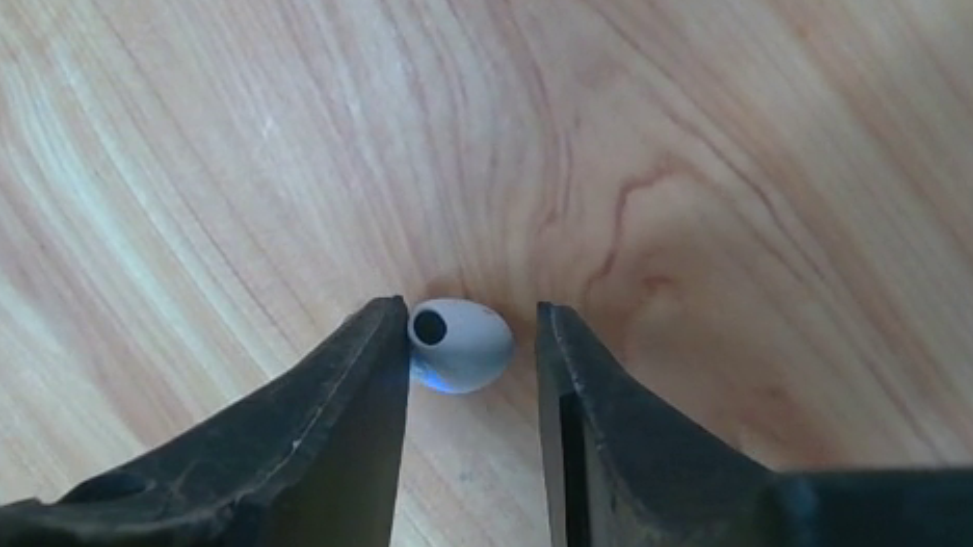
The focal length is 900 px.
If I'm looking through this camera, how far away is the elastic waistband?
I don't see the elastic waistband anywhere in the frame.
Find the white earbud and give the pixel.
(462, 346)
